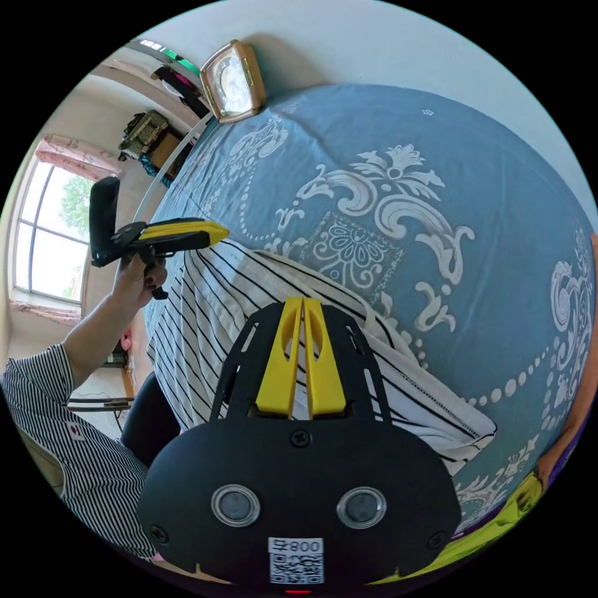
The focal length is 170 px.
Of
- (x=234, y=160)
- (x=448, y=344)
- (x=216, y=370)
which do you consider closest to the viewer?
(x=448, y=344)

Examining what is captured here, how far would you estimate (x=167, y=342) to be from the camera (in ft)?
1.420

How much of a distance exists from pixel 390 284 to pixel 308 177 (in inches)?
11.57

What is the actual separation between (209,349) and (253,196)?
15.70 inches

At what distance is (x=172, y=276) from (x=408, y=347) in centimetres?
73.1

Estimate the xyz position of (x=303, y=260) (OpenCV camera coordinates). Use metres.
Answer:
(0.005, -0.080, 0.307)

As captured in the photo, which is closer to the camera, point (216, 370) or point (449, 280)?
point (449, 280)

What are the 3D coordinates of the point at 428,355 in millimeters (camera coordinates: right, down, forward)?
(176, 70, 197)

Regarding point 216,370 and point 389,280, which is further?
point 216,370

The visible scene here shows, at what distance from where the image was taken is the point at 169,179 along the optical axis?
2037 millimetres

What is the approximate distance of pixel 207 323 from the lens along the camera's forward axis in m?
0.373

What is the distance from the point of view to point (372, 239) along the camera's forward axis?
254 millimetres

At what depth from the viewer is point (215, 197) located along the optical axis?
1.657ft

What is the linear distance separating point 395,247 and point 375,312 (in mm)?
108

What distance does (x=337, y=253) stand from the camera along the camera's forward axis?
28.0 cm

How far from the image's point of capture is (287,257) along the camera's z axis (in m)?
0.323

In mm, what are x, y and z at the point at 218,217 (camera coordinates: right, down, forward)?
(-253, -269, 464)

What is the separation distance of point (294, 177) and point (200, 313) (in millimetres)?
399

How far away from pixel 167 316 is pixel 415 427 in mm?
660

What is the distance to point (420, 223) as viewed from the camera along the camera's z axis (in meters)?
0.219

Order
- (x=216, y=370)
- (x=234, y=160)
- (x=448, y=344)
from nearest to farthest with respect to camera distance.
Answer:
(x=448, y=344) < (x=216, y=370) < (x=234, y=160)

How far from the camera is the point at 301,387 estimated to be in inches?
9.61
